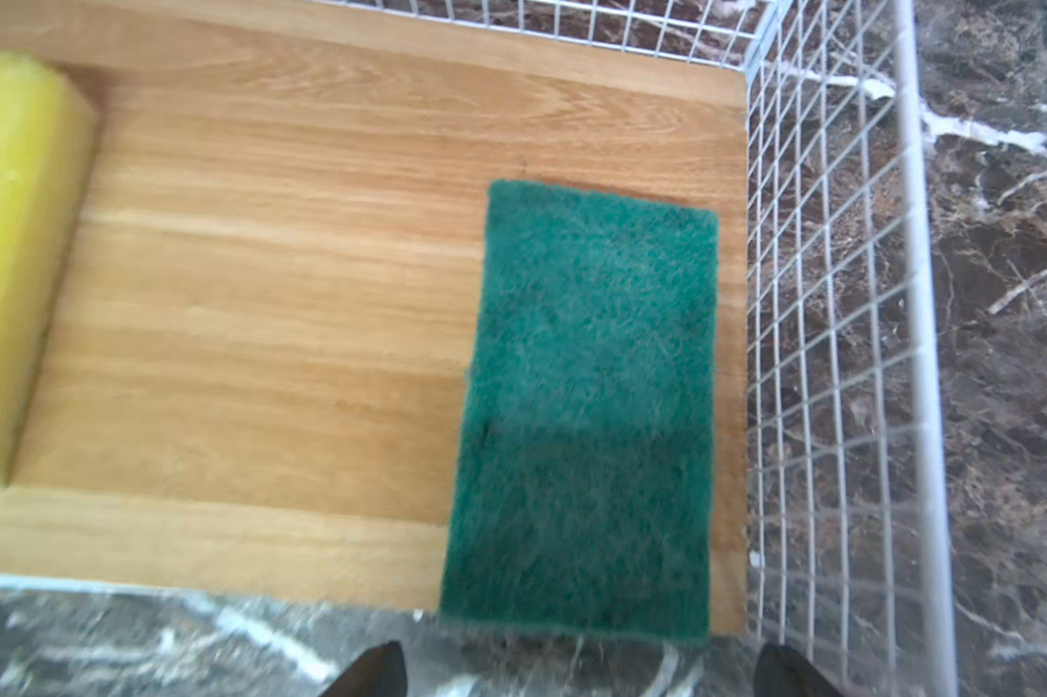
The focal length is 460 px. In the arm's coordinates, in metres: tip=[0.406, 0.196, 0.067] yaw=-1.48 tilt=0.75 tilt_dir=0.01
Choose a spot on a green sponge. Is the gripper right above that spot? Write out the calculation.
Green sponge: at (578, 535)
Going straight down, the gripper lands at: (571, 647)
Gap right in the image ≈ 0.001 m
Gap up in the image ≈ 0.025 m
Image right, in the arm's axes = (cos(yaw), sin(yaw)) = (cos(-1.48), sin(-1.48)) = (0.091, -0.996)
Image up, in the arm's axes = (-sin(yaw), cos(yaw)) = (0.996, 0.091)
Move = gap right · image right + gap up · image up = 0.001 · (0.091, -0.996) + 0.025 · (0.996, 0.091) = (0.025, 0.001) m
New position = tip + move = (0.406, 0.196) + (0.025, 0.001) = (0.431, 0.197) m
Distance to move = √(0.025² + 0.001²) = 0.025 m
Lined up (within 0.02 m)? 0.025 ≥ 0.02, so no
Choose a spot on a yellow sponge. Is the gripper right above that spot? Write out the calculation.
Yellow sponge: at (37, 113)
Going straight down, the gripper lands at: (571, 647)
Gap right in the image ≈ -0.156 m
Gap up in the image ≈ 0.133 m
Image right, in the arm's axes = (cos(yaw), sin(yaw)) = (cos(-1.48), sin(-1.48)) = (0.091, -0.996)
Image up, in the arm's axes = (-sin(yaw), cos(yaw)) = (0.996, 0.091)
Move = gap right · image right + gap up · image up = -0.156 · (0.091, -0.996) + 0.133 · (0.996, 0.091) = (0.118, 0.167) m
New position = tip + move = (0.406, 0.196) + (0.118, 0.167) = (0.524, 0.363) m
Distance to move = √(0.118² + 0.167²) = 0.204 m
Lined up (within 0.02 m)? 0.204 ≥ 0.02, so no
